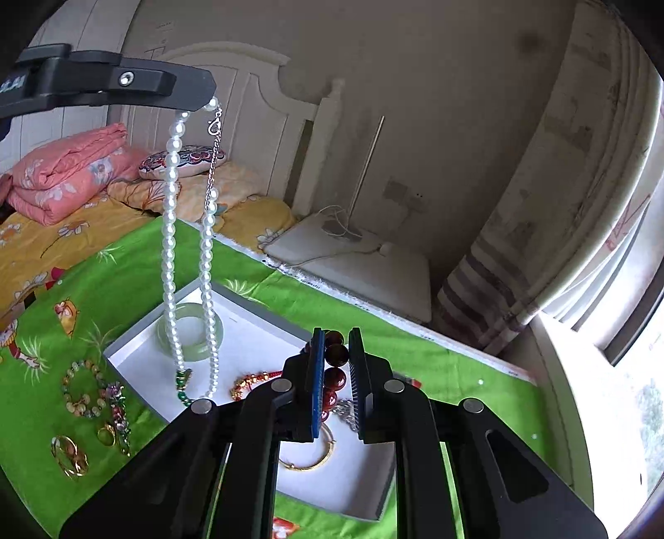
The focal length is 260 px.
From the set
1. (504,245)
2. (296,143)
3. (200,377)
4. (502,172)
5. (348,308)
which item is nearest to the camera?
(200,377)

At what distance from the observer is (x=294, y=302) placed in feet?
1.166

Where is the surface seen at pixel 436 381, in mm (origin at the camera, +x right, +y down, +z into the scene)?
(141, 147, 309)

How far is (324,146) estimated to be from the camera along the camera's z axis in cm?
87.8

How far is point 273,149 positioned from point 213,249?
720 mm

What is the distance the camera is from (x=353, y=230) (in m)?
0.986

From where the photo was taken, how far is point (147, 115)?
3.252ft

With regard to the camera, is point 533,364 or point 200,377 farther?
point 533,364

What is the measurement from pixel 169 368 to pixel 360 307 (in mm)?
278

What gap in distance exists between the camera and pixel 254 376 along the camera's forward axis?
0.786 feet

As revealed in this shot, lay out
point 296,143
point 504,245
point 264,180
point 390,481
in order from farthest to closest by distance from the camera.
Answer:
point 264,180
point 296,143
point 504,245
point 390,481

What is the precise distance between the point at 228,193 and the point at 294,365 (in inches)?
35.11

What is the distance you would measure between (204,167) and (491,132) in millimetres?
1066

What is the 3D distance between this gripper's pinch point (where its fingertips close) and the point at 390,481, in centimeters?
15.2

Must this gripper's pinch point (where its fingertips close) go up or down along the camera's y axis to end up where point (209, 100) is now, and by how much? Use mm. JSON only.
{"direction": "up", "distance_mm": 109}

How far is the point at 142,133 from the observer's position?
1.060m

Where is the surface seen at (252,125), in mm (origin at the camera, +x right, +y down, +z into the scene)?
(-346, -627, 912)

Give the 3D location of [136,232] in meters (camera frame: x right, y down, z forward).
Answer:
(-0.355, -0.075, 0.355)

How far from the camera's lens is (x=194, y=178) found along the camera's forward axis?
2.542ft

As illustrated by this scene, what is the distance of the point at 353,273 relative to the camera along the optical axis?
739mm

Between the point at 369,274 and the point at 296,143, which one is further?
the point at 296,143

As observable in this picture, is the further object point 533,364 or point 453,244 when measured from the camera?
point 453,244

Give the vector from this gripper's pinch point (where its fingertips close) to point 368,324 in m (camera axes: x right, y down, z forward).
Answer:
(0.049, 0.036, 0.236)

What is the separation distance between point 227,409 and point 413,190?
0.971 meters

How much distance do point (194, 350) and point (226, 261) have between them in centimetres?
18.7

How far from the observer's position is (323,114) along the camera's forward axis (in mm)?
809

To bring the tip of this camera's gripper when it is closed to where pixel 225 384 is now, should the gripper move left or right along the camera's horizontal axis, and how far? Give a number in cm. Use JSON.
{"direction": "left", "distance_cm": 11.1}
